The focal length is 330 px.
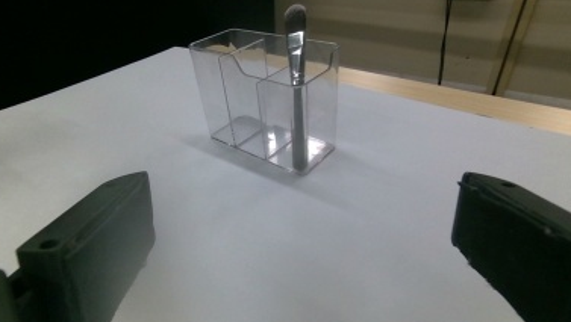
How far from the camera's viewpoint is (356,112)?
37.7 centimetres

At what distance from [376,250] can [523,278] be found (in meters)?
0.152

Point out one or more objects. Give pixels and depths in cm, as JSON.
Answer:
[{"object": "brush", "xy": [297, 95], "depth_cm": 24.7}]

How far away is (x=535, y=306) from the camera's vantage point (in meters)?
0.073

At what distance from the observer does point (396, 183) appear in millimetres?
276

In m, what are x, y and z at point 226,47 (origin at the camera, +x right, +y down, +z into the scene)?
(-0.060, -0.114, 0.328)

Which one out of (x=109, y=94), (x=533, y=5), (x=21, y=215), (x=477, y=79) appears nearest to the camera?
(x=21, y=215)

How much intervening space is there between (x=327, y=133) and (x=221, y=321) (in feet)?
0.583

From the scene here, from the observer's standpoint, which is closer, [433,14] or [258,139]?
[258,139]

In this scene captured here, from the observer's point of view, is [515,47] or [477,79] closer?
[515,47]

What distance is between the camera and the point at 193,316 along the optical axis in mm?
192

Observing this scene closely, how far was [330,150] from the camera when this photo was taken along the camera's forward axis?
31.5 cm

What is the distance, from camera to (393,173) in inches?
11.30

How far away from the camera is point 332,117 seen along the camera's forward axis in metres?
0.294

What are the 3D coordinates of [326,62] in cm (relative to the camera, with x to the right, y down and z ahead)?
(3.4, -8.3, 27.8)

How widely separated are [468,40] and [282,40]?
4.118ft

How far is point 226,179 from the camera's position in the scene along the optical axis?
29.6cm
